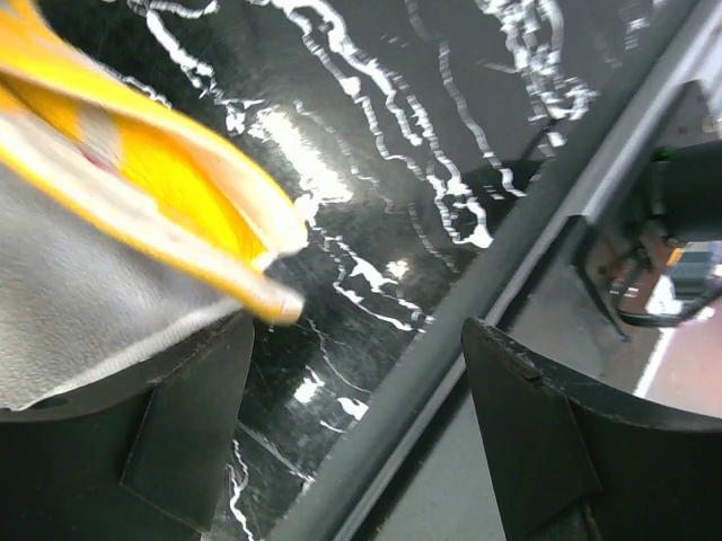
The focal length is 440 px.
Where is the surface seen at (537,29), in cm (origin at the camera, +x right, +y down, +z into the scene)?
(9.9, -13.8, 24.6)

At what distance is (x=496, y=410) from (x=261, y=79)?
0.141 meters

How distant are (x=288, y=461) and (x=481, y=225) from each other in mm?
143

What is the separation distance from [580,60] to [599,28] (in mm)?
32

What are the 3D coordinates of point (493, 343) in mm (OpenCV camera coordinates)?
(36, 19, 119)

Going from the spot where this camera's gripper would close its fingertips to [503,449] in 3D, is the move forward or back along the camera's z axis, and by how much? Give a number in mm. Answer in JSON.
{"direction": "back", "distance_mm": 39}

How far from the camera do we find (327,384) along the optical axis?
0.180m

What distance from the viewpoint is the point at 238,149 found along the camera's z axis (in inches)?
6.32

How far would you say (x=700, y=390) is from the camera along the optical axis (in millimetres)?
344

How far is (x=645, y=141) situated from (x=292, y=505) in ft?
1.014

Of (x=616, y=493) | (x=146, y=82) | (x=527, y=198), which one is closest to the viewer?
(x=616, y=493)

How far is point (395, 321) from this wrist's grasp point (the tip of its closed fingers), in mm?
50

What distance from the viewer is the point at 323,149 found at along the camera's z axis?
178 millimetres

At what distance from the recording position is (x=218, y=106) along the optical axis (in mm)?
157

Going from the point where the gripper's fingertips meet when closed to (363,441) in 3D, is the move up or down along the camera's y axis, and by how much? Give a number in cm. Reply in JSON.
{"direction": "down", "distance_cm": 5.5}

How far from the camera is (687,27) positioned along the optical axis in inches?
13.26

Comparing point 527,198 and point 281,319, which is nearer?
point 281,319

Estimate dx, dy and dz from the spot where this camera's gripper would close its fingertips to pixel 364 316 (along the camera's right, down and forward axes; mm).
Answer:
(3, -2, 40)

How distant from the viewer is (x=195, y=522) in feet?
0.331

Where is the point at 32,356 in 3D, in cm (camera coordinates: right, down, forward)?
(-9.7, 2.4, 12.7)

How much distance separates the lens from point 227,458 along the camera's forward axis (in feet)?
0.406

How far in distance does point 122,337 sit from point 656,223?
1.020 ft

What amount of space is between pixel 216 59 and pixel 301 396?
130 mm

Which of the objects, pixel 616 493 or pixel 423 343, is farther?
pixel 423 343

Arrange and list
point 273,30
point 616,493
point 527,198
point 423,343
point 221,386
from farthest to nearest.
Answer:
point 527,198 → point 423,343 → point 273,30 → point 221,386 → point 616,493

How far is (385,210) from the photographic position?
194mm

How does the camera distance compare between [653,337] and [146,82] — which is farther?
[653,337]
